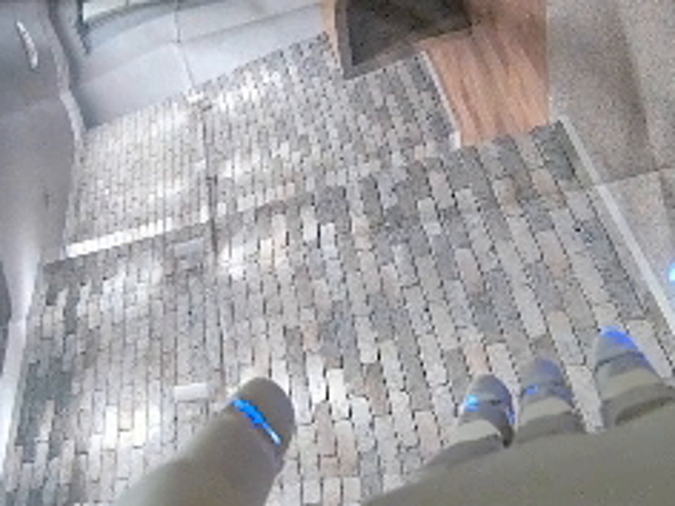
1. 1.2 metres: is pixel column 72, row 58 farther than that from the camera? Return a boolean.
false
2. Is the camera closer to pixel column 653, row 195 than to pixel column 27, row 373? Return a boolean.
true
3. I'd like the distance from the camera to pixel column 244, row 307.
I'd estimate 0.599 metres.
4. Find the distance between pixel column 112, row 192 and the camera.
About 0.689 metres.
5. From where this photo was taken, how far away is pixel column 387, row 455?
It's 0.524 metres away.
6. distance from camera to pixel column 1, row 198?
Its depth is about 0.757 metres.
